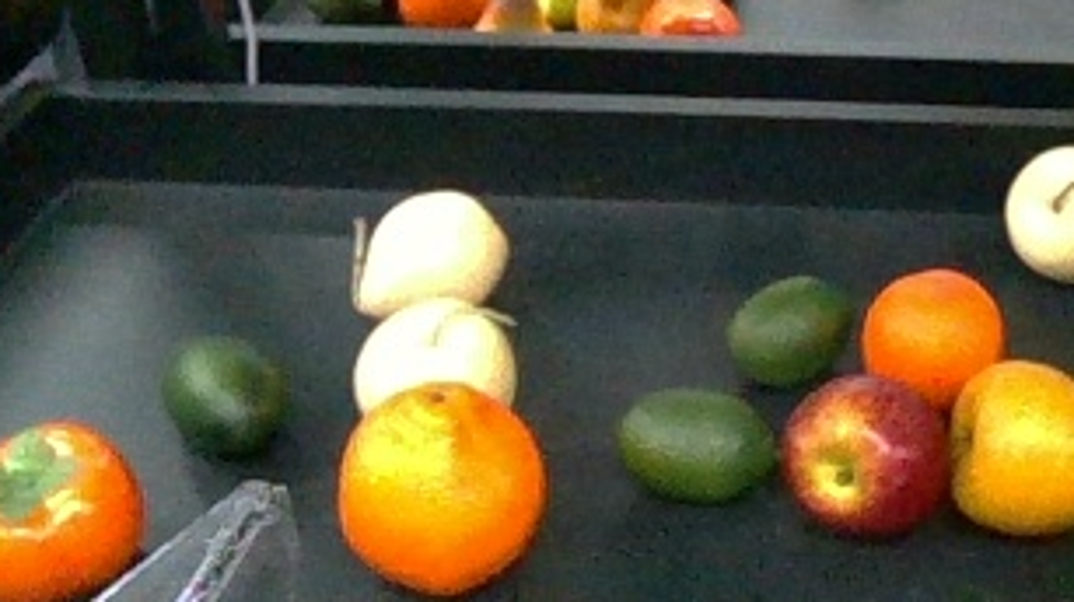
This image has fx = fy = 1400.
Give the pixel coordinates of an orange persimmon. (43, 505)
Locate a red apple and estimate the distance from the camera (centimeters). (862, 453), 67 cm
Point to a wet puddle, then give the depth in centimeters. I don't see any wet puddle in this image.
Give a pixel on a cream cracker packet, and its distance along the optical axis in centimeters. I don't see any cream cracker packet in this image.
